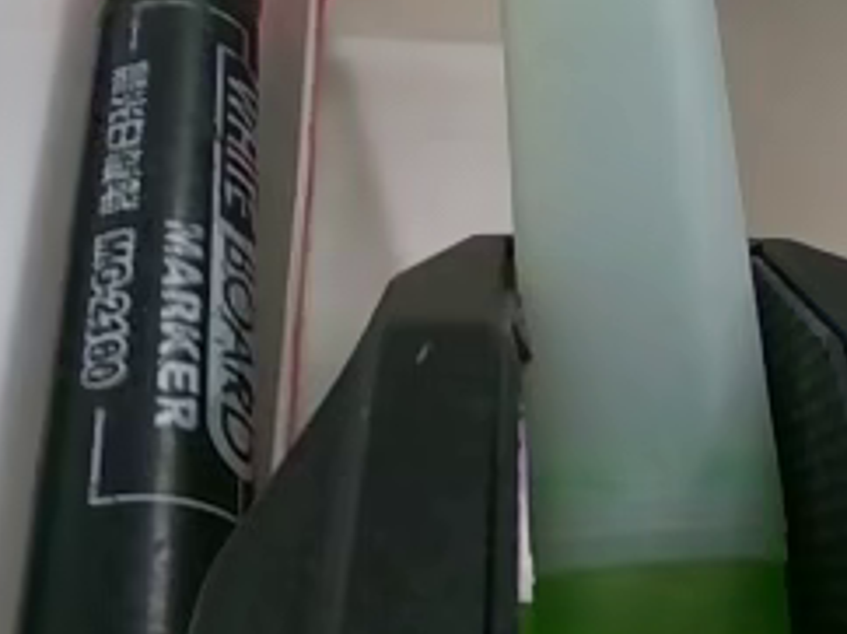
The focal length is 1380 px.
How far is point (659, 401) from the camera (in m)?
0.08
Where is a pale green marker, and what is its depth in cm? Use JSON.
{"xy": [610, 162], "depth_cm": 9.2}
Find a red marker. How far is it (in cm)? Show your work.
Location: (134, 404)
Opposite edges: (66, 298), (250, 324)
Apparent size = √((250 - 66)² + (324 - 298)²) = 186 px
Physical size ≈ 1.7 cm
Depth = focal length · physical size / apparent size = 1380 · 1.7 / 186 = 12.6 cm
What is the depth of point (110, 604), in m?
0.11
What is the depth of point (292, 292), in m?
0.14
